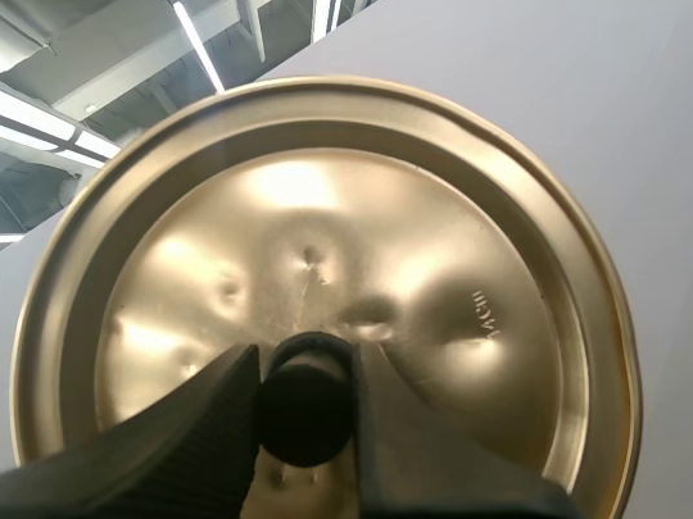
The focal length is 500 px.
Quick sanity check: the spot at pixel 682,189 more than 300 millimeters out from the camera?
Answer: yes
What's the range from the camera to the spot at pixel 580,155?
Answer: ~478 millimeters
Let me check the distance from the spot at pixel 4,253 to the spot at pixel 601,178.
Answer: ~538 millimeters
Please tell me the depth of the spot at pixel 95,0 as seen from the camera.
Answer: ~1608 millimeters
The spot at pixel 4,253 closer than the spot at pixel 601,178?
Answer: yes
